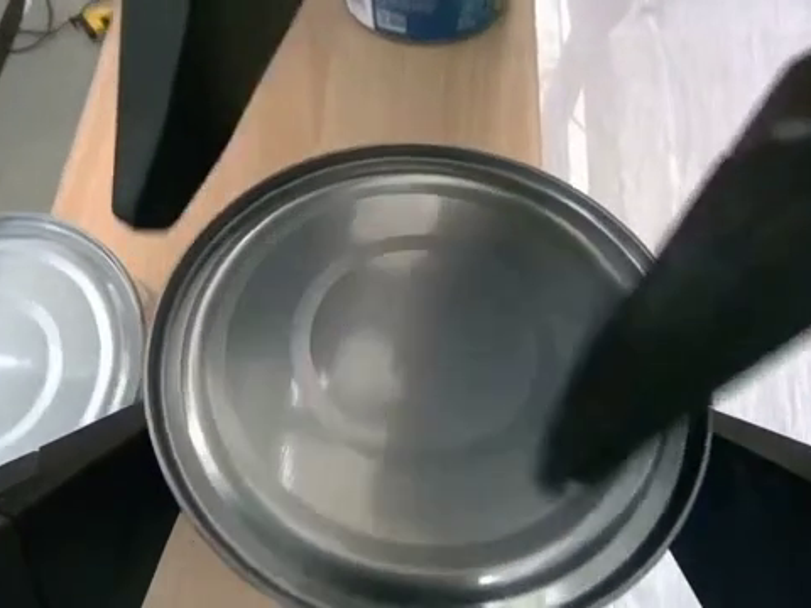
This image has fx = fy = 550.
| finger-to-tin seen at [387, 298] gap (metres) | 0.027 |
